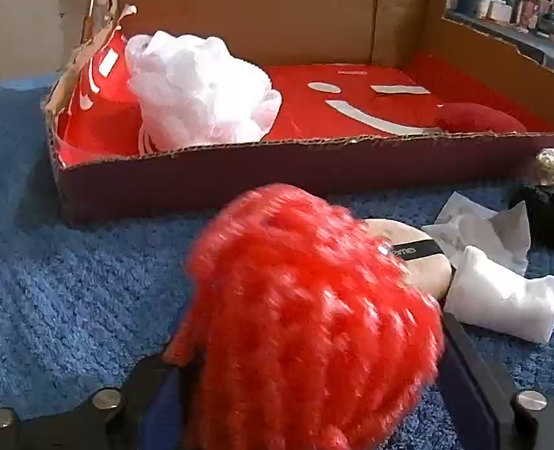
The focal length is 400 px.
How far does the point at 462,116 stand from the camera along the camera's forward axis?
263mm

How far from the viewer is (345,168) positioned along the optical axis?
0.195m

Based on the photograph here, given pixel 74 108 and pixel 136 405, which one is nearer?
pixel 136 405

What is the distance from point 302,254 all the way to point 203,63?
5.49 inches

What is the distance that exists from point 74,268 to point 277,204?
109 millimetres

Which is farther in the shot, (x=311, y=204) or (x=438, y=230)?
(x=438, y=230)

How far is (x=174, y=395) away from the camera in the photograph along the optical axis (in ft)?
0.285

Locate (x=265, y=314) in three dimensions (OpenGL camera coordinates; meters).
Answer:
(-0.003, -0.019, -0.083)

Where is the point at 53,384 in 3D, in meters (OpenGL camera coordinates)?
(-0.080, -0.055, -0.116)

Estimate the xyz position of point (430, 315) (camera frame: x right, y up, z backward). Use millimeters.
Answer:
(38, -23, -92)

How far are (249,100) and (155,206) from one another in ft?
0.265

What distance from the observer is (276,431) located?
7.9cm

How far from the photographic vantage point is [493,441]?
6.1cm

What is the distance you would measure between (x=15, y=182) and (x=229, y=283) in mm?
201

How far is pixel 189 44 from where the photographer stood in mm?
201

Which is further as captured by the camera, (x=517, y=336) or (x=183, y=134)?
(x=183, y=134)

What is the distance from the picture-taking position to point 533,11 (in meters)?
1.121

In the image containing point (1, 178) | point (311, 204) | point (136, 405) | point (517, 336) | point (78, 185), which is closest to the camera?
point (136, 405)

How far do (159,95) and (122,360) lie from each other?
0.417 feet

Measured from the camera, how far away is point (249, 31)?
1.242ft

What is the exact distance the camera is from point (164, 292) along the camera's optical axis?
0.511ft

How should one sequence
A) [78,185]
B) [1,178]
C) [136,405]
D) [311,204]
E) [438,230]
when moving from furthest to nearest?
[1,178] → [438,230] → [78,185] → [311,204] → [136,405]

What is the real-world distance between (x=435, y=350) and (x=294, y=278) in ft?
0.128
